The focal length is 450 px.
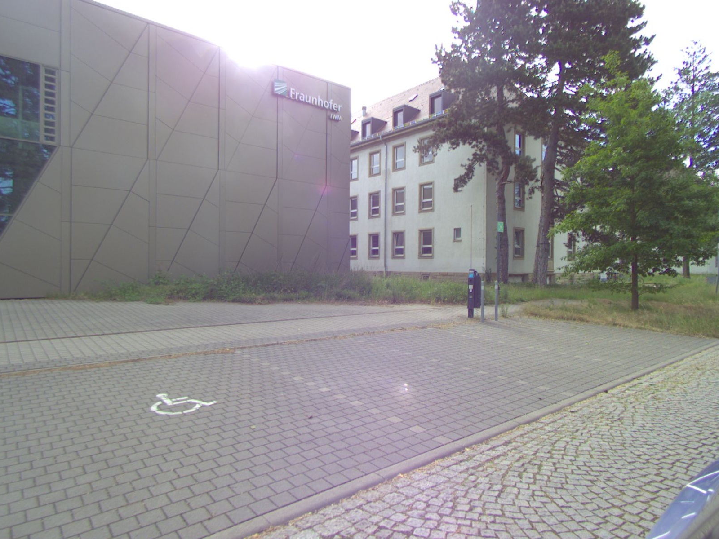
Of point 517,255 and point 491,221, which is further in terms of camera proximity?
point 517,255

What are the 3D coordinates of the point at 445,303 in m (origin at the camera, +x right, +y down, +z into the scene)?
(3.09, 1.19, 16.23)

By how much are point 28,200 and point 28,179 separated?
65 cm

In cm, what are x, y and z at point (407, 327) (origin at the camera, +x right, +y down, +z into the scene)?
(114, 134, 1074)

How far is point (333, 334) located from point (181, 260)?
394 inches

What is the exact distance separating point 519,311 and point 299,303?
708cm

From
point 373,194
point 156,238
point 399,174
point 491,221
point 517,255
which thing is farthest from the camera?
point 373,194

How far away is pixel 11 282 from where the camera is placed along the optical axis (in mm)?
13600

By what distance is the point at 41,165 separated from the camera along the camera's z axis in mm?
14059

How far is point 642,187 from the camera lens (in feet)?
47.9

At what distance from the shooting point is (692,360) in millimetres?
8001

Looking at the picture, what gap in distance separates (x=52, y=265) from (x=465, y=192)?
82.1 ft

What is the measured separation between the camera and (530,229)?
111ft

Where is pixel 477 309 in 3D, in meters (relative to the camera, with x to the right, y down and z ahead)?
(3.86, 1.26, 14.73)

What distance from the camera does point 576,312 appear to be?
13.4 meters

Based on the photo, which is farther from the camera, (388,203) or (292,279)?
(388,203)

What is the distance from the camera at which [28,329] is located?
28.8ft

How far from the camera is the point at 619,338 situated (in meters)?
10.1

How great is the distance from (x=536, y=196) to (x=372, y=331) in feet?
93.2

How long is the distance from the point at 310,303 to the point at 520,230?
78.1 ft

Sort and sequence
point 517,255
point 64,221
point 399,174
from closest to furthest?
point 64,221
point 517,255
point 399,174

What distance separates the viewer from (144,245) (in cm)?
1613

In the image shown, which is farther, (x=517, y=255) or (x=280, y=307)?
(x=517, y=255)
